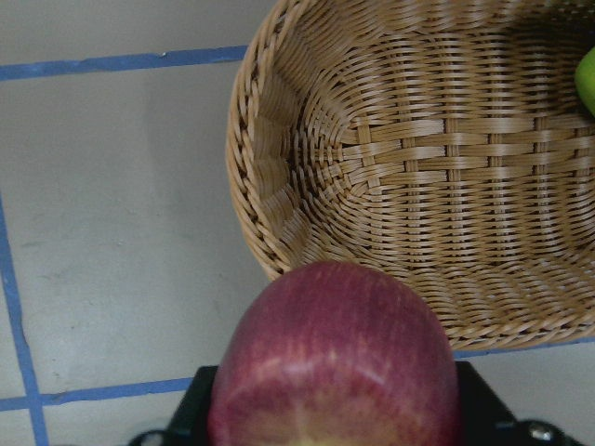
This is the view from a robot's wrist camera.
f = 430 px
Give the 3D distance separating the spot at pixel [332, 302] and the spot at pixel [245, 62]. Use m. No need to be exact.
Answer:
Best guess: 0.16 m.
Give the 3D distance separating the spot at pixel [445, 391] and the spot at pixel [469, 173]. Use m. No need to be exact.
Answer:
Best guess: 0.23 m.
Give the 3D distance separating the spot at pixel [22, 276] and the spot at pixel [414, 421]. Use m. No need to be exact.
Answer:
Best guess: 0.31 m.
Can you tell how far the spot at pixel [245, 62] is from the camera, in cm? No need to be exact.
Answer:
I'd say 24 cm.
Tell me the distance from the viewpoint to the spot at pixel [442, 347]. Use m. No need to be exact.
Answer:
Depth: 0.13 m.
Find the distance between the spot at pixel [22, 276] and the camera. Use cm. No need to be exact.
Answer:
31 cm from the camera.
